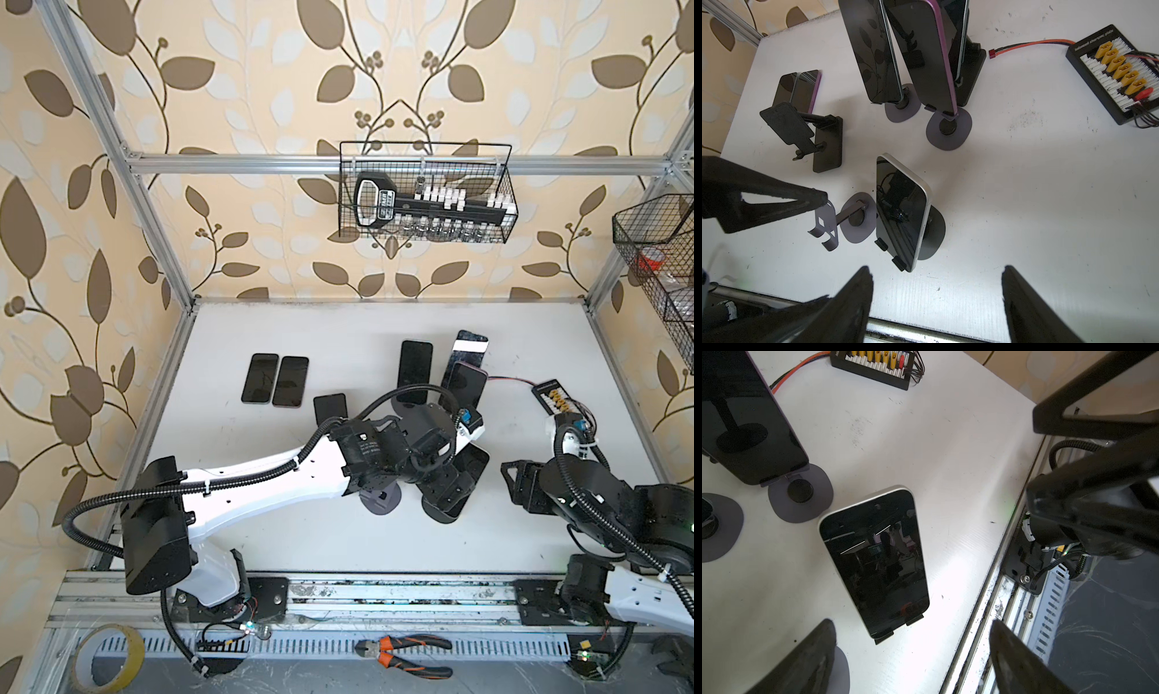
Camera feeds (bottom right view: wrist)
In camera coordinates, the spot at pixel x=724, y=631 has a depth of 201 millimetres.
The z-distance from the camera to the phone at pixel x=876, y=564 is 154 millimetres.
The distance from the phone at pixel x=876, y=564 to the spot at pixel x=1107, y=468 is 144 millimetres.
